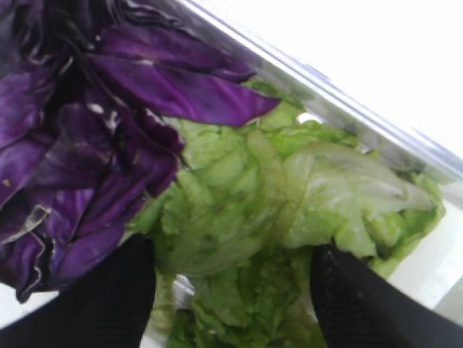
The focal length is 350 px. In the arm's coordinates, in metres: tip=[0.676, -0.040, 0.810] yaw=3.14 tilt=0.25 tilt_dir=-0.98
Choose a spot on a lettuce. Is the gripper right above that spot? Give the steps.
Lettuce: pixel (290, 211)
Going straight down, the gripper lands at: (234, 257)
Offset right in the image ≈ 0.018 m
Offset up in the image ≈ 0.018 m
Image right, in the arm's axes = (cos(yaw), sin(yaw)) = (cos(3.14), sin(3.14)) = (-1.000, 0.002)
Image up, in the arm's axes = (-sin(yaw), cos(yaw)) = (-0.002, -1.000)
Move = offset right · image right + offset up · image up = 0.018 · (-1.000, 0.002) + 0.018 · (-0.002, -1.000) = (-0.018, -0.018) m
Goal = tip + move = (0.676, -0.040) + (-0.018, -0.018) = (0.658, -0.058) m
Length of the move = √((-0.018)² + (-0.018)²) = 0.025 m
Lined up (within 0.02 m)? 0.025 ≥ 0.02, so no
